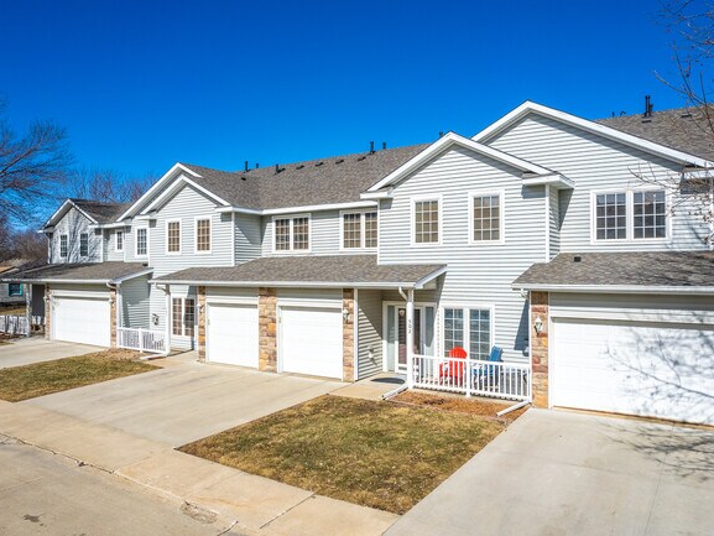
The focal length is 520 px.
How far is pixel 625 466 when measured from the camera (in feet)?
26.4

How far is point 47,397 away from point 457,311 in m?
11.0

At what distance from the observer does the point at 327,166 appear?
72.7ft

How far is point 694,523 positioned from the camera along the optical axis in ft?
20.5

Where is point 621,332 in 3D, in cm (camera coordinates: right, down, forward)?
(553, 134, 1067)

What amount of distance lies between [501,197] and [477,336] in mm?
3785

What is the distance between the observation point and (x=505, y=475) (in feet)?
25.6

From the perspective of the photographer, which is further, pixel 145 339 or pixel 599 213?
pixel 145 339

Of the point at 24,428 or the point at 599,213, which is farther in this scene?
the point at 599,213

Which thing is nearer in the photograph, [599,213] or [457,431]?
[457,431]

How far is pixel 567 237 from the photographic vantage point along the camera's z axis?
44.9ft

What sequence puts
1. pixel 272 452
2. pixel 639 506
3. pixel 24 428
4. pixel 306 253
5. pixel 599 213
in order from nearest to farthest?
pixel 639 506, pixel 272 452, pixel 24 428, pixel 599 213, pixel 306 253

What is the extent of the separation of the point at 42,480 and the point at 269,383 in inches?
276

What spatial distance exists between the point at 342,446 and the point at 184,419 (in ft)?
13.2

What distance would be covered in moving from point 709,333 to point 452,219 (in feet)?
21.9

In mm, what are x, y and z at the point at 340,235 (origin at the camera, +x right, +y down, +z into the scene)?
(-557, -1126, 18027)

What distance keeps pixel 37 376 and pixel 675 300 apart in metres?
17.2

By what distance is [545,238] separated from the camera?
13012 mm

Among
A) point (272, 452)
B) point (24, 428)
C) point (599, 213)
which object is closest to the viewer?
point (272, 452)

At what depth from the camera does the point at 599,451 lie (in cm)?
870

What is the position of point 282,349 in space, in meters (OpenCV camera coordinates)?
(-2.30, 2.54, 16.05)

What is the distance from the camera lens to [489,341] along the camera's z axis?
13.7m

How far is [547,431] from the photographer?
32.1ft
